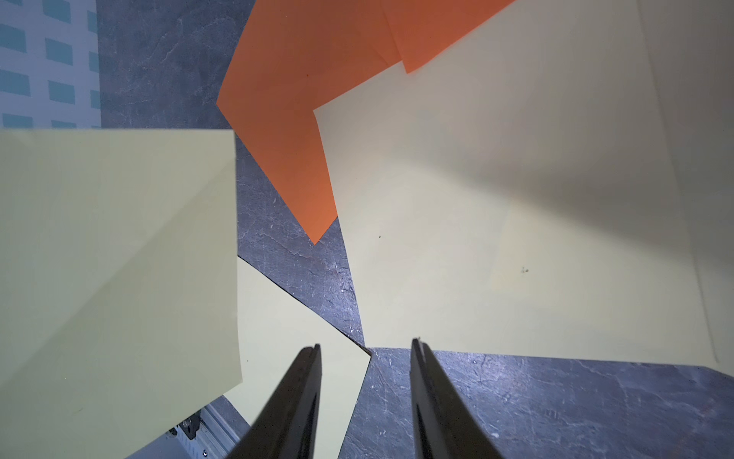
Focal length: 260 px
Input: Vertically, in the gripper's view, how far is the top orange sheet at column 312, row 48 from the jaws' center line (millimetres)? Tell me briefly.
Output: Move 113 mm up.
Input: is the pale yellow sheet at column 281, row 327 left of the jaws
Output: yes
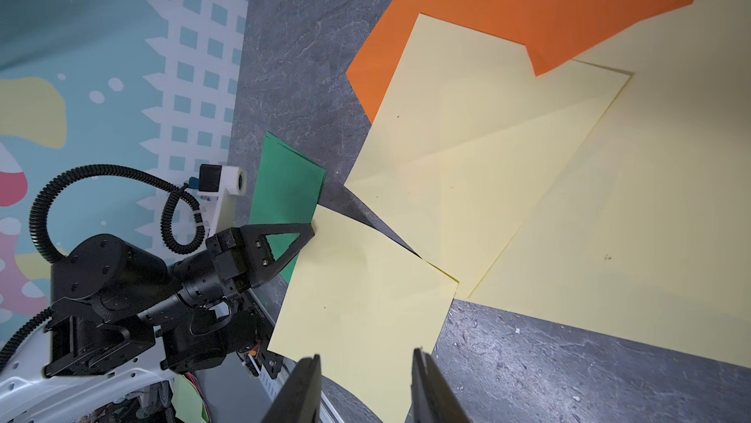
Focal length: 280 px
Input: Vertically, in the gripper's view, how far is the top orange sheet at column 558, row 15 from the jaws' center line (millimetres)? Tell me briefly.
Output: Move 122 mm up.
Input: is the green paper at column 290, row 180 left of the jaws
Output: yes
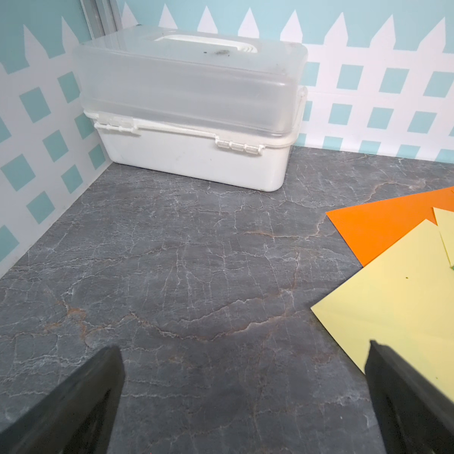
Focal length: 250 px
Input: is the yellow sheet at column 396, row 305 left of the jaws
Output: no
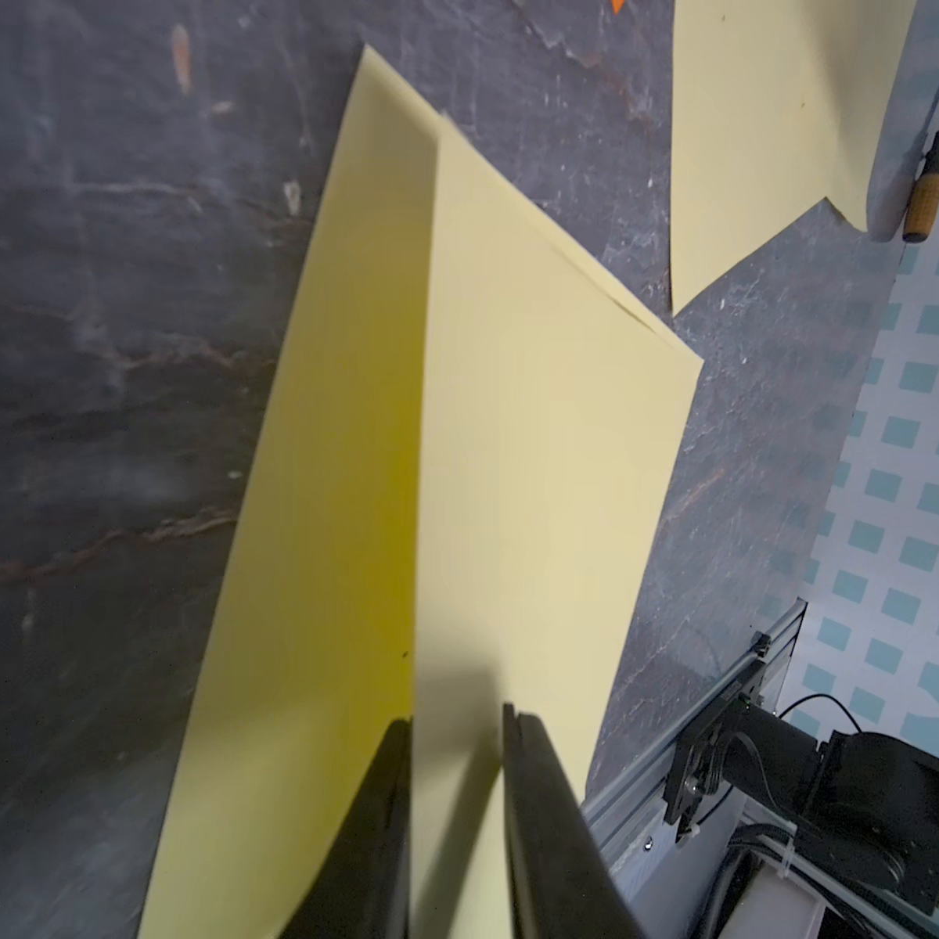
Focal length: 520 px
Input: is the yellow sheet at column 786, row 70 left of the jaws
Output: no
